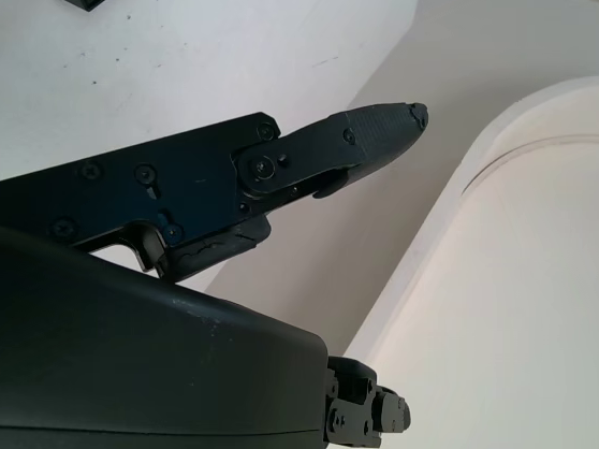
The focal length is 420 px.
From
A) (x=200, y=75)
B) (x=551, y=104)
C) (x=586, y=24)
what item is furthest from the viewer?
(x=586, y=24)

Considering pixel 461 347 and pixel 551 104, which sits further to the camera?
pixel 551 104

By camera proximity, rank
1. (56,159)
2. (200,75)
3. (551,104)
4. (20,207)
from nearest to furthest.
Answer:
(20,207) → (56,159) → (200,75) → (551,104)

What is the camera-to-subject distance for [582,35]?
109.9cm

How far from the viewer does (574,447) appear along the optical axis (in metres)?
0.733

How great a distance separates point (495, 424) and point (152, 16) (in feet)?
2.691

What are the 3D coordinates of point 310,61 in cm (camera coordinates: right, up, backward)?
(1.6, 23.0, -60.2)

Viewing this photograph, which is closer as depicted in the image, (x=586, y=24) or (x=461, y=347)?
(x=461, y=347)

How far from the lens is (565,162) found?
102.6cm

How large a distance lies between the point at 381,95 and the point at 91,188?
1.039m

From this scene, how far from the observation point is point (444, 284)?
0.877m

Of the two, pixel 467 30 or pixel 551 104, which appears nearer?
pixel 551 104

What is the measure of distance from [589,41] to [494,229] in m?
0.593

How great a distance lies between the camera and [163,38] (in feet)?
1.159

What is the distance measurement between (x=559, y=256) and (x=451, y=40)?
24.40 inches

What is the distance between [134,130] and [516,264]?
821mm

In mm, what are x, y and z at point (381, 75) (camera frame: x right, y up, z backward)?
(199, 360, -1030)

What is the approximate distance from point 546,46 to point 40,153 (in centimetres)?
122.2

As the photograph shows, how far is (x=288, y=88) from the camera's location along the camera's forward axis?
58.6 centimetres

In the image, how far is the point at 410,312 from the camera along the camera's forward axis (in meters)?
0.849

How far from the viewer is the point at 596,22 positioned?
110.9 centimetres

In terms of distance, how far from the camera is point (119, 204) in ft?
0.248

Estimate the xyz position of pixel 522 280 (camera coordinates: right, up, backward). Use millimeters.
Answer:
(466, -118, -879)
